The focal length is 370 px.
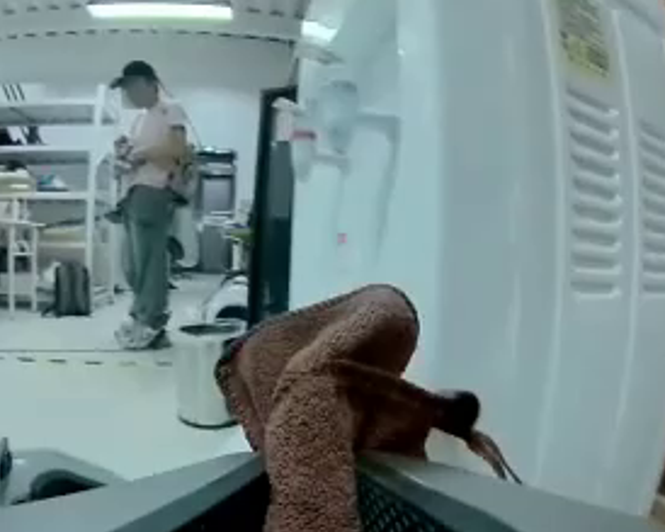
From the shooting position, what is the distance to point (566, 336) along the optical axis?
0.180 meters

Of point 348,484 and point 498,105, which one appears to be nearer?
point 348,484

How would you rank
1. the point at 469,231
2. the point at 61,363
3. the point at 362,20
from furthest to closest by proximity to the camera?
the point at 61,363 > the point at 362,20 > the point at 469,231

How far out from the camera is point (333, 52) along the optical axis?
232 mm

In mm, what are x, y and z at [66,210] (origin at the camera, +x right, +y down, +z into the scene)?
(-2358, -506, 2784)

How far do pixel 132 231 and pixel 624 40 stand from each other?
214.3 centimetres

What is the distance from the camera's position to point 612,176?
0.191 m

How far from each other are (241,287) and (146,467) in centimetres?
86.5

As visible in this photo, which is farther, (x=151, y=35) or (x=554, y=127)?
(x=151, y=35)

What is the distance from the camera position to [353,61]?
0.228 meters

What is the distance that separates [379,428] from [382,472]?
0.051ft

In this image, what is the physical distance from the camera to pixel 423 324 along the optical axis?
0.516ft

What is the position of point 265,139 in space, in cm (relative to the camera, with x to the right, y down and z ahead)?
(-19.3, -37.0, 102.6)

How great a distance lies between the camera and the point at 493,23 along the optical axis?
16.1cm

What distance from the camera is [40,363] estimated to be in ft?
4.716

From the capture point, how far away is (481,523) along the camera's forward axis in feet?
0.205

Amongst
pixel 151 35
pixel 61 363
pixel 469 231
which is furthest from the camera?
pixel 151 35

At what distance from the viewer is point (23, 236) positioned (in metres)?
2.426

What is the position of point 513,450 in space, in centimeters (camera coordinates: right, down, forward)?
(9.6, 9.6, 17.0)

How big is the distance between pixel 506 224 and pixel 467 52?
0.275ft

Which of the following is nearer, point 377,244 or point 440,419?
point 440,419

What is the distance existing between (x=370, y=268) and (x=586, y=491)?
8.87 inches

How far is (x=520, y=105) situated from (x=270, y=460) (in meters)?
0.189
